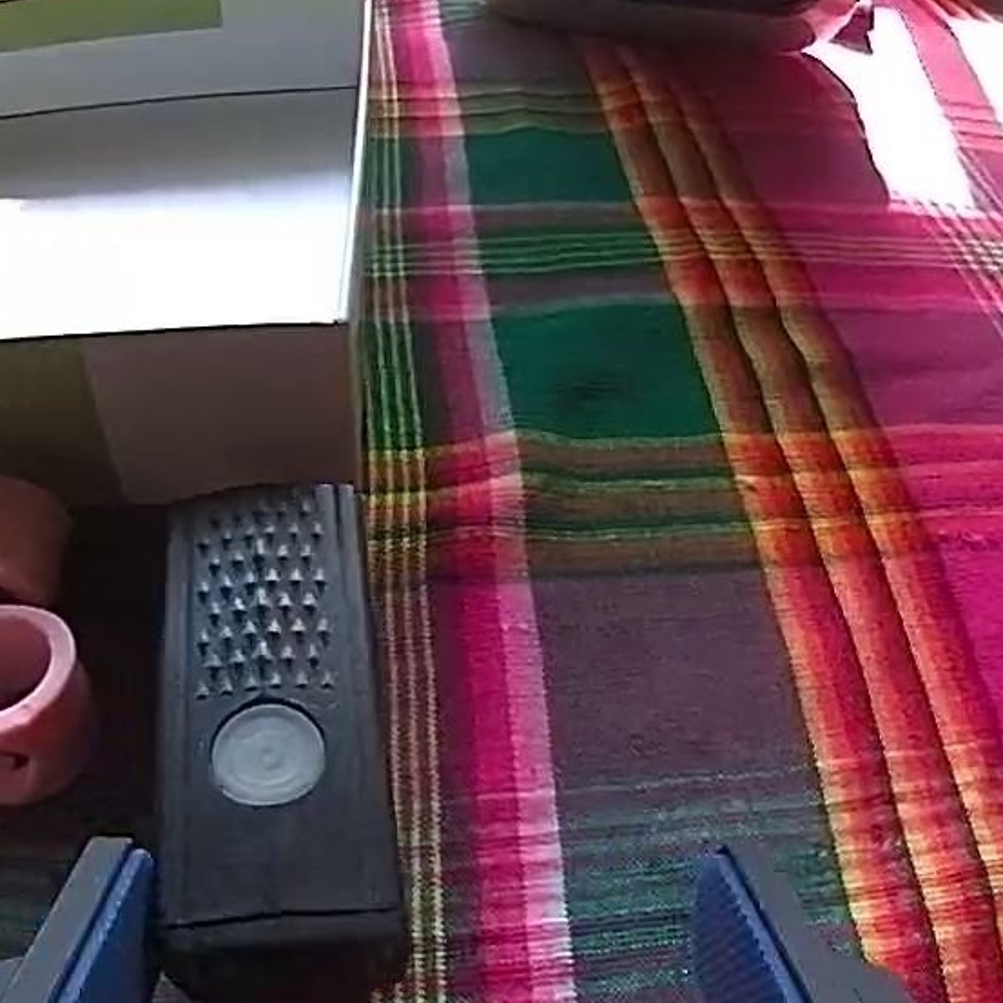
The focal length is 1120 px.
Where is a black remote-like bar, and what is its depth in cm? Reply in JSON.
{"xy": [274, 726], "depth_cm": 12.4}
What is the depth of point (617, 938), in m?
0.13
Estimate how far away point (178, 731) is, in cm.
12.5
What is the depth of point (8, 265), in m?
0.22
